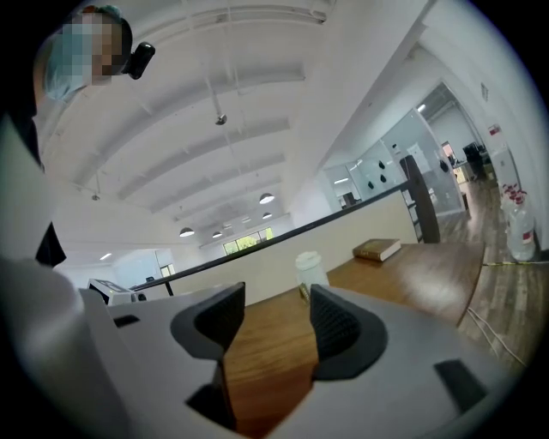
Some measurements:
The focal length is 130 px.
Q: What's the distance to point (x=205, y=199) from the camera position? Tell me briefly.
A: Approximately 470 cm.
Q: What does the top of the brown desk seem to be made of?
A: The desk top seems to be made of wood or a wood-look laminate.
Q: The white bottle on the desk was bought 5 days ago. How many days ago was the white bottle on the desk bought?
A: 5 days ago
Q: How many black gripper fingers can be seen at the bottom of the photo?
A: Two
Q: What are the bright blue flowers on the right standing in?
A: The flowers are red, not blue; they're in a clear container.
Q: How long would a straight line from point (x=205, y=199) to the bottle seen at (x=310, y=273) be? Tell me briefly.
A: About 532 cm.
